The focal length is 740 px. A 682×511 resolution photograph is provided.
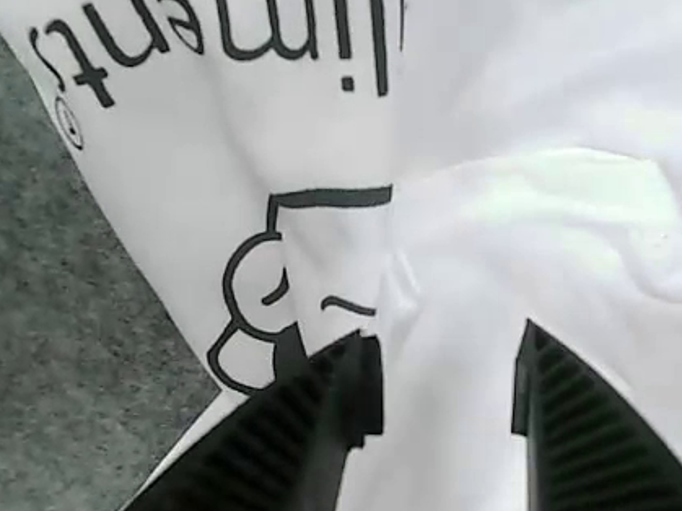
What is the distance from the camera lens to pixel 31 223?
19.4 centimetres

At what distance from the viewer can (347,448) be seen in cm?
12.7

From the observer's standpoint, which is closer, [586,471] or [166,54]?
[586,471]

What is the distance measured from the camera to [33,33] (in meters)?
0.170

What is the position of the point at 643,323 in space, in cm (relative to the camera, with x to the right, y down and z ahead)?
(7.5, 1.7, 17.7)

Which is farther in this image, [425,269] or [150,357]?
[150,357]

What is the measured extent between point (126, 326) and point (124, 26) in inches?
3.10

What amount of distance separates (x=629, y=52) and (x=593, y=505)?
0.355 feet

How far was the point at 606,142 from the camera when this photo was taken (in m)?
0.168

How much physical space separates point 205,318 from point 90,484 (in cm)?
7.3

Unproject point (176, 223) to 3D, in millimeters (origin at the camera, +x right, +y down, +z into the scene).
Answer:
(-40, -8, 183)

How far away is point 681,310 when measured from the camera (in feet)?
0.571

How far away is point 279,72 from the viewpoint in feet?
0.539

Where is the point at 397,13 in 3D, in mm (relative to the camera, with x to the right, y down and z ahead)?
(12, -52, 159)

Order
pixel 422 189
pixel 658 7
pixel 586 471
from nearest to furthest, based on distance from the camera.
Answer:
pixel 586 471
pixel 658 7
pixel 422 189

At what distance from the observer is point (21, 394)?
21.4 cm

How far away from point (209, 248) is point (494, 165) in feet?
0.236

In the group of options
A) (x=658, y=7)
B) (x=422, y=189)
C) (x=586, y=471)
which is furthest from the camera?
(x=422, y=189)

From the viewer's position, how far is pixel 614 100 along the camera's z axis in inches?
6.45

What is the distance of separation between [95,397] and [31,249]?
0.149 feet

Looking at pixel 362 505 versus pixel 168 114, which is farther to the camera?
pixel 362 505

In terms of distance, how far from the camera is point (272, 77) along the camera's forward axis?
0.541 ft

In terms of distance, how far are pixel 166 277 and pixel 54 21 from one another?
6.3cm
